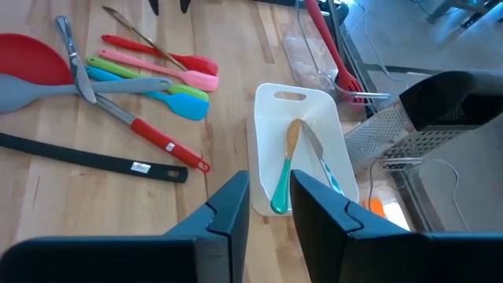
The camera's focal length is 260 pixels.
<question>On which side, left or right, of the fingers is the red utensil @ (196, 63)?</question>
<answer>left</answer>
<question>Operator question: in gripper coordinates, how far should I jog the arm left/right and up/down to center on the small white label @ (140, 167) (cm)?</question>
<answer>left 16.4, down 10.6</answer>
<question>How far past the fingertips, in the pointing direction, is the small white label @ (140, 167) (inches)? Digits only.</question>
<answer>8.8</answer>
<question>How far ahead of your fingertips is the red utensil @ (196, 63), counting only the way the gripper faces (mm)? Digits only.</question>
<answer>397</answer>
